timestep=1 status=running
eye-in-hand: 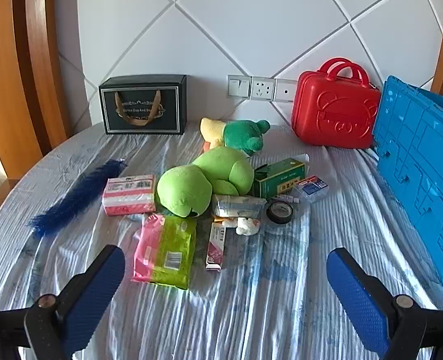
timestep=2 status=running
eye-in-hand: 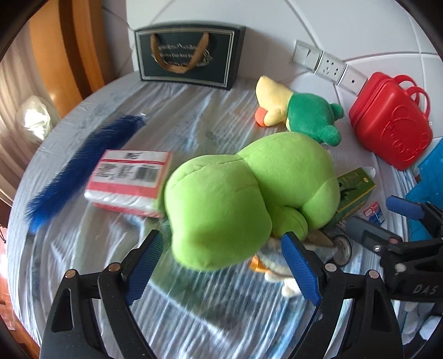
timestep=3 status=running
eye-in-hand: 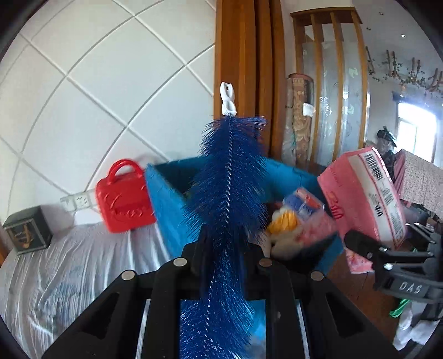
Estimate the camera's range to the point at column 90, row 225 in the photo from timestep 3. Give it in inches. I'd say 24.7 inches.
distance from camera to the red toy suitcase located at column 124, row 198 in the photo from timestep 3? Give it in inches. It's about 22.3 inches away.
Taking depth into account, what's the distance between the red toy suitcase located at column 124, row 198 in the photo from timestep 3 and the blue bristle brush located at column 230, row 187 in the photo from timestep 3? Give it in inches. About 22.7 inches.
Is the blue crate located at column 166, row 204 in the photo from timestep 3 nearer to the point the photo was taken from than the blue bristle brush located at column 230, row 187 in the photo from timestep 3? Nope.
